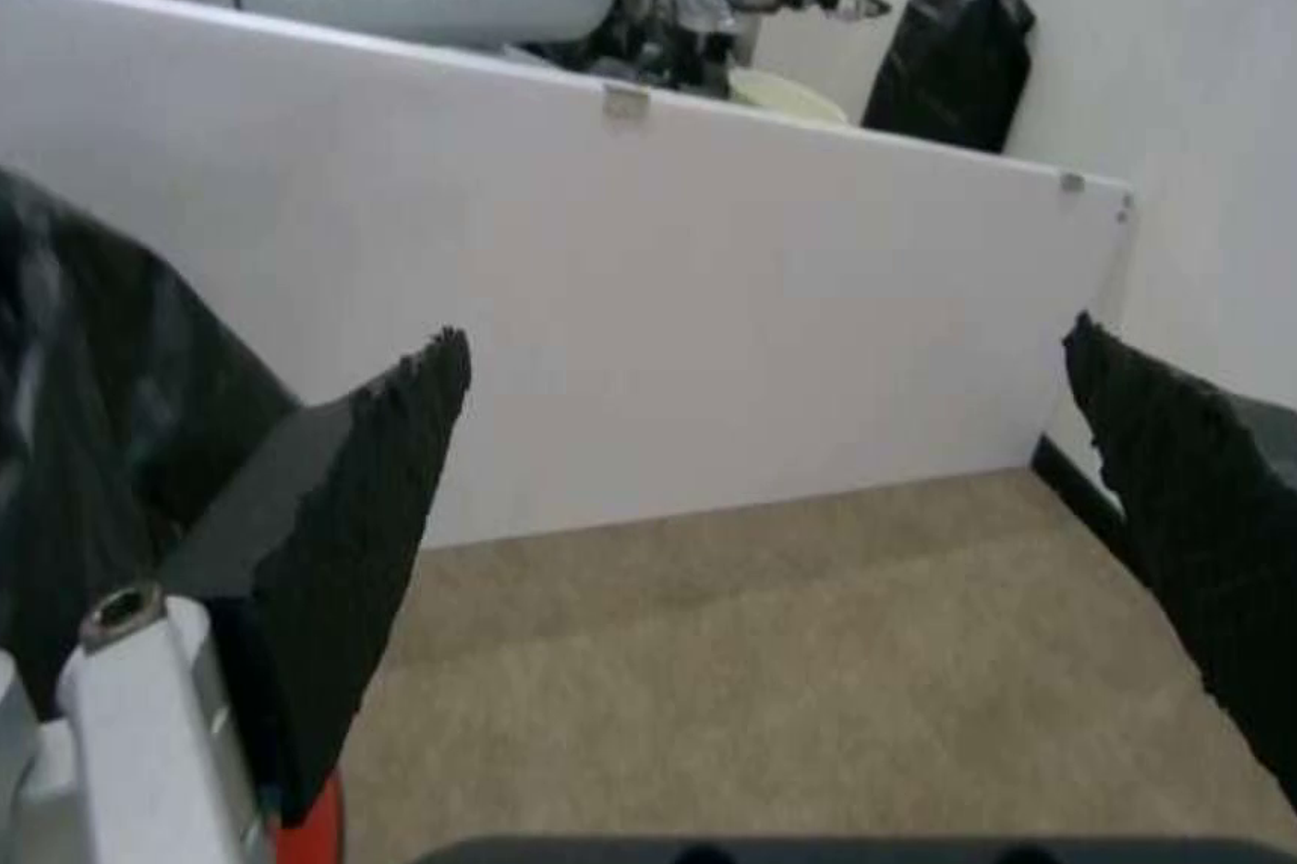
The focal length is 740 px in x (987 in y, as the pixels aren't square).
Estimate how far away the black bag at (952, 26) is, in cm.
143.4
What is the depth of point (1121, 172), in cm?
115.1
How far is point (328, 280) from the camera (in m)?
0.614
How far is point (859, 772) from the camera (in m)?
0.734
